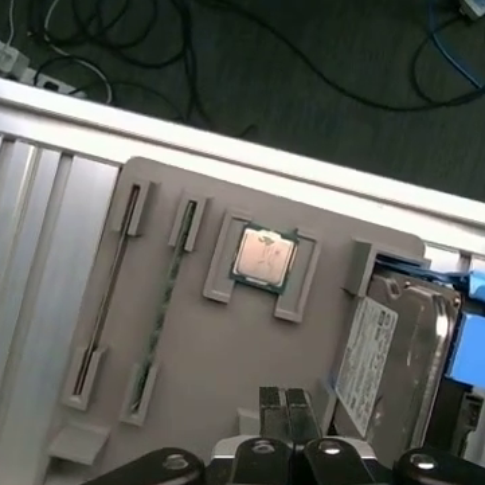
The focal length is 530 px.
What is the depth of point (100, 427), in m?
0.34
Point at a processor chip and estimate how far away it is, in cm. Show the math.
Location: (266, 251)
Opposite edges: (256, 285), (272, 231)
Span in pixels = sqrt((272 - 256)^2 + (285 - 231)^2) = 56 px
Real span ≈ 3.6 cm
Depth = focal length * real span / span in pixels = 530 * 3.6 / 56 = 34.1 cm
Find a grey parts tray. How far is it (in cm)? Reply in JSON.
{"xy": [180, 336], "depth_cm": 34.4}
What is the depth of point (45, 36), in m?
1.18
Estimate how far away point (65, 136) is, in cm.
35.5
